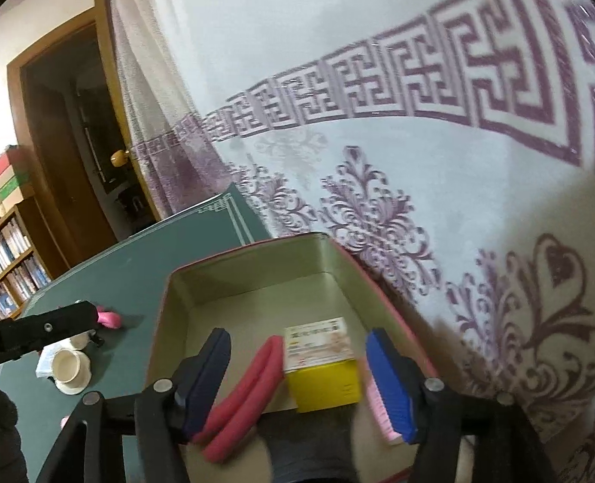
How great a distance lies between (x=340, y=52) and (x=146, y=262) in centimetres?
48.3

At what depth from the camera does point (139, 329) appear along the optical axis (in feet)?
0.965

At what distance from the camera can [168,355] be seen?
188 millimetres

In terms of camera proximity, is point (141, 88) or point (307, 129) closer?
point (307, 129)

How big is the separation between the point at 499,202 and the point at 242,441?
209 mm

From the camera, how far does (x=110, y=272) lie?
0.468 metres

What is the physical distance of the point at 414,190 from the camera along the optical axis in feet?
0.455

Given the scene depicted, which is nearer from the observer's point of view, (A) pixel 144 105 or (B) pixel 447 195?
(B) pixel 447 195

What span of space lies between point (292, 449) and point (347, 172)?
190mm

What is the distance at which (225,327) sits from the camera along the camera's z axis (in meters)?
0.259

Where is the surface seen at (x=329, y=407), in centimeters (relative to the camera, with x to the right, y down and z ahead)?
(2.2, 11.2, 15.2)

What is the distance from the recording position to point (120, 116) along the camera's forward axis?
59.0 cm

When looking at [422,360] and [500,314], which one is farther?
[422,360]

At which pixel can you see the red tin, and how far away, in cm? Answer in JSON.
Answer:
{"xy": [174, 298], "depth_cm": 24.4}

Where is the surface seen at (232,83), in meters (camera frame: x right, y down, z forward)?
(-0.068, -0.169, 0.237)

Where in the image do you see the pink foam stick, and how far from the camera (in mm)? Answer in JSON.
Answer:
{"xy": [252, 397], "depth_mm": 160}

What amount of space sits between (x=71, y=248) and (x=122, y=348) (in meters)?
1.504

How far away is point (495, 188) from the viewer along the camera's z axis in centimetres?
7.3

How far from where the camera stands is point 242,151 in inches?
14.31
